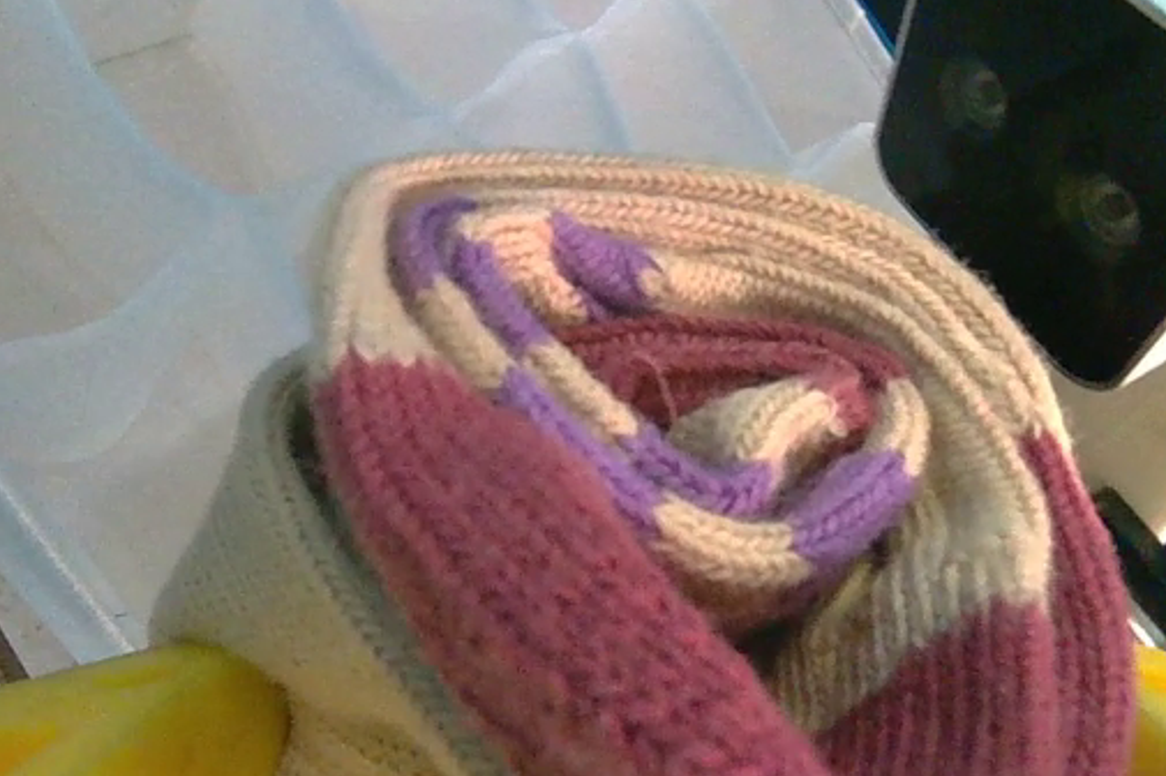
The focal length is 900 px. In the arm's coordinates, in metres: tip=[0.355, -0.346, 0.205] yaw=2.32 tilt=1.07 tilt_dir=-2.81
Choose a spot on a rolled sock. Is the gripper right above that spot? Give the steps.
Rolled sock: at (698, 560)
Going straight down, the gripper lands at: (640, 680)
Error right in the image: about -0.021 m (measured in the arm's xy plane; from this camera angle, the point appears right of the landing spot)
Error up in the image: about 0.003 m
Image right, in the arm's axes = (cos(yaw), sin(yaw)) = (cos(2.32), sin(2.32)) = (-0.681, 0.732)
Image up, in the arm's axes = (-sin(yaw), cos(yaw)) = (-0.732, -0.681)
Move = error right * image right + error up * image up = -0.021 * (-0.681, 0.732) + 0.003 * (-0.732, -0.681) = (0.012, -0.017) m
Goal = tip + move = (0.355, -0.346) + (0.012, -0.017) = (0.367, -0.363) m
Distance to move = sqrt(0.012^2 + (-0.017)^2) = 0.021 m
Lined up (within 0.02 m)? 0.021 >= 0.02, so no
